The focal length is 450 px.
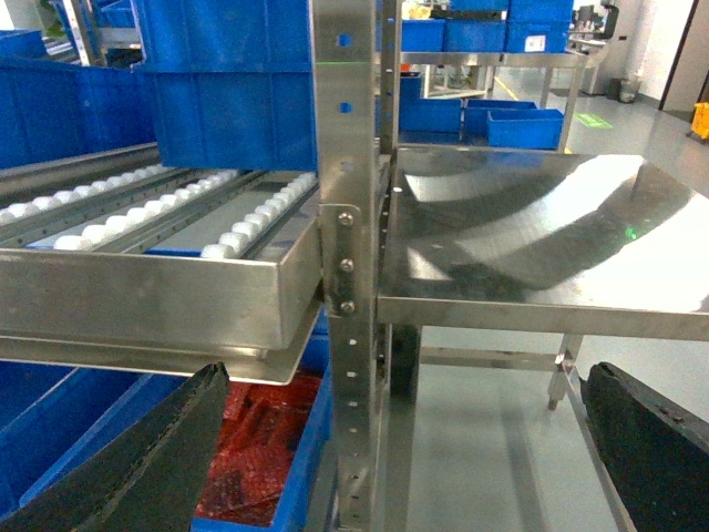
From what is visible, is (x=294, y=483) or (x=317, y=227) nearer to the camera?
(x=317, y=227)

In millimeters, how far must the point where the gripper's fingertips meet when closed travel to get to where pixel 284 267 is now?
211

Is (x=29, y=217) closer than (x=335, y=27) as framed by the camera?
No

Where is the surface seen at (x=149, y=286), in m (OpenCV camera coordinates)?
(-0.146, 0.007, 0.305)

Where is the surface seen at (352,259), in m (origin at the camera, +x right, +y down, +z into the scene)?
(-0.009, -0.015, 0.421)

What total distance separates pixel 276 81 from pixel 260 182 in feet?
0.576

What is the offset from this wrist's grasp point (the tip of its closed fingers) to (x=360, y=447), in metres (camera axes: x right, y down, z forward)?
(-0.011, 0.195, 0.465)

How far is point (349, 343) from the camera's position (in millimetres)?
473

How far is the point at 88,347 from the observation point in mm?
334

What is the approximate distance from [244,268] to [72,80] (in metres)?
0.715

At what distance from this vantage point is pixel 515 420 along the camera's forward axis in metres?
1.333

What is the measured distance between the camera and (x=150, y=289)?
30.6 cm

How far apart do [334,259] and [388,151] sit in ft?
1.948

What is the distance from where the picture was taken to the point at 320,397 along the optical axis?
29.60 inches

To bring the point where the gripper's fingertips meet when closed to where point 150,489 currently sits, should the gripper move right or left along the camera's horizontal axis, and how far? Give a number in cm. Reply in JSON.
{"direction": "left", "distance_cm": 4.2}

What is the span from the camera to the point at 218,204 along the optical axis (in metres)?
0.666

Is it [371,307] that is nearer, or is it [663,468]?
[663,468]

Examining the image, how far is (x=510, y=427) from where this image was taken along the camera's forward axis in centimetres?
131.2

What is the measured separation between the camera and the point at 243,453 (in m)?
0.759

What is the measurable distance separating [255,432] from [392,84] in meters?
0.730

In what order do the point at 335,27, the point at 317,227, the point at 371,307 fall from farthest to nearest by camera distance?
the point at 371,307
the point at 317,227
the point at 335,27

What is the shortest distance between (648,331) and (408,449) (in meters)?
0.366

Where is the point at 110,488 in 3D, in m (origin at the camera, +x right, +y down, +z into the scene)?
(-0.036, 0.030, 0.063)

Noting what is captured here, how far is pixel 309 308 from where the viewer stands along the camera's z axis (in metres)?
0.413

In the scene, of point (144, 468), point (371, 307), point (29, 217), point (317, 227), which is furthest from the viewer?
point (29, 217)

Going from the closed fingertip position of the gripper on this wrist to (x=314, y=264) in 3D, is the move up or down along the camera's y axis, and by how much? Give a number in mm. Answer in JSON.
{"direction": "up", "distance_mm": 33}

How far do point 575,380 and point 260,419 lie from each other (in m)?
0.845
